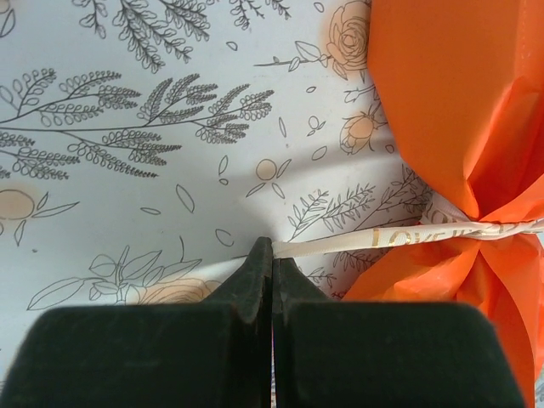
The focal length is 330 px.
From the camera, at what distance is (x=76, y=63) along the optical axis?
102mm

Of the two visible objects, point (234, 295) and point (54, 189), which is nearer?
point (234, 295)

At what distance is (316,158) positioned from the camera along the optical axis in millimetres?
148

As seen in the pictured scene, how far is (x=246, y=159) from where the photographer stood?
135 mm

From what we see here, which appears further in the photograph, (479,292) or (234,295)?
(479,292)

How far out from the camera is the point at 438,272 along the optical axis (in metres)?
0.142

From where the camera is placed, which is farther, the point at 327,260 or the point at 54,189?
the point at 327,260

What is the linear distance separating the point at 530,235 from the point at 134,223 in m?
0.169

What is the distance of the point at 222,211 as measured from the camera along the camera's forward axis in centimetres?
13.9

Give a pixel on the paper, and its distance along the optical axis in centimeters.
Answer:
[459, 102], 11.3 centimeters

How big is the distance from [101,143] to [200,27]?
0.052 meters

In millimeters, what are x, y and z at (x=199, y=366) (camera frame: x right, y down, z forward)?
(-6, 15, 31)

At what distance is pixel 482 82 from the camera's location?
0.106 m

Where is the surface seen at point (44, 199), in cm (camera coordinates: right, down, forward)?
(-7.6, -0.2, 11.1)

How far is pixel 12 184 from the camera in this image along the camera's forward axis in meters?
0.106

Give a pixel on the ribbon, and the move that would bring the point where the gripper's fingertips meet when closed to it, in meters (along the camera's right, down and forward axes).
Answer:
[399,235], offset (0.054, -0.006, -0.009)

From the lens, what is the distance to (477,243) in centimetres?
14.2

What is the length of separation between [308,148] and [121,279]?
0.094m

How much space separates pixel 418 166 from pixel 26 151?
0.465 feet
